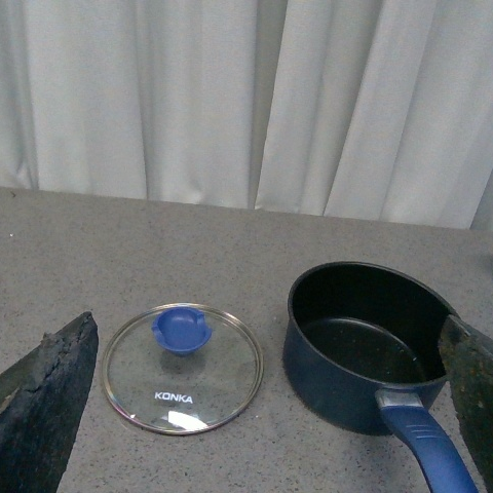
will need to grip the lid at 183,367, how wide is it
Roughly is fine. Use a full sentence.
The lid at 183,367 is approximately 0.17 metres in width.

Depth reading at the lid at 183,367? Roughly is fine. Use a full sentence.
The lid at 183,367 has a depth from the camera of 0.43 metres.

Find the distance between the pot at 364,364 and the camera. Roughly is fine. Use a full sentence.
In camera coordinates, the pot at 364,364 has a depth of 0.45 metres.

